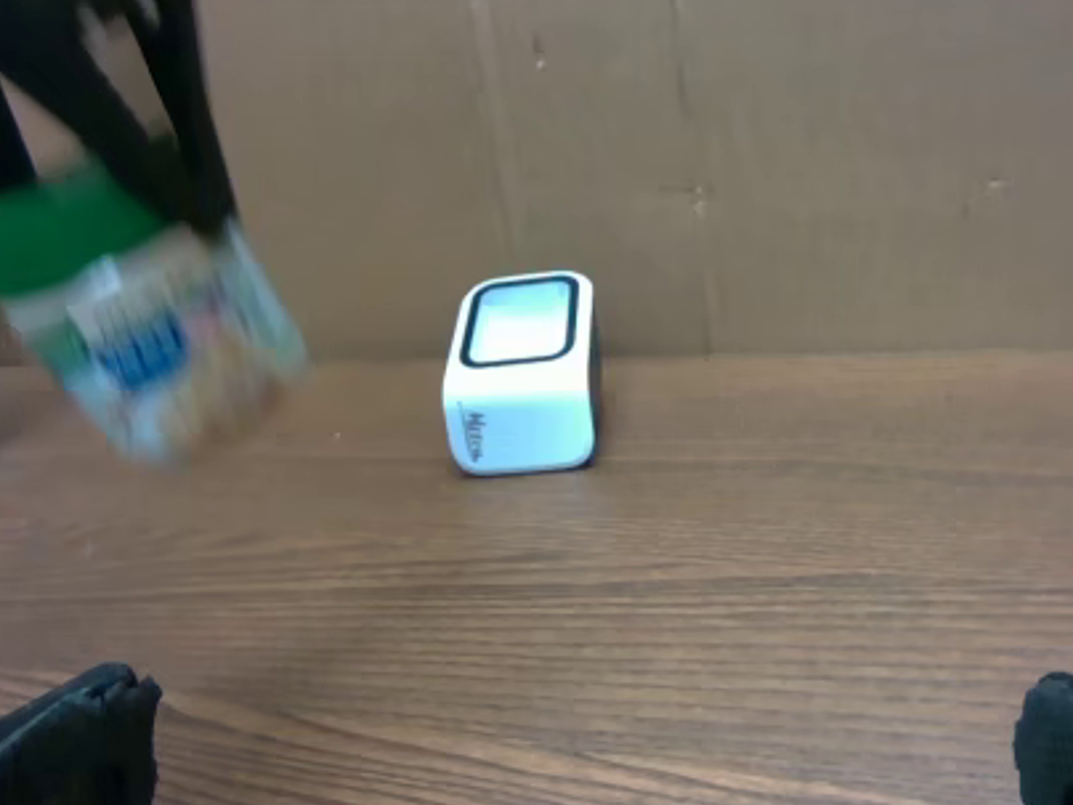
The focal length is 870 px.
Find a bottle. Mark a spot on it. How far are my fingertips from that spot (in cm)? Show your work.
Where the fingertips would meet: at (606, 713), depth ~ 9.5 cm
Bottle: at (142, 304), depth ~ 23.1 cm
Forward = object depth - fingertip depth = 23.1 - 9.5 = 13.6 cm
Right of the fingertips ~ -12.5 cm
Down from the fingertips ~ -6.0 cm
Total distance = sqrt(forward**2 + right**2 + down**2) = sqrt(13.6**2 + (-12.5)**2 + (-6.0)**2) = 19.4 cm
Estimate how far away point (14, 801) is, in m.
0.07
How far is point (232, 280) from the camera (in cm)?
24.9
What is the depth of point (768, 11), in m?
0.54
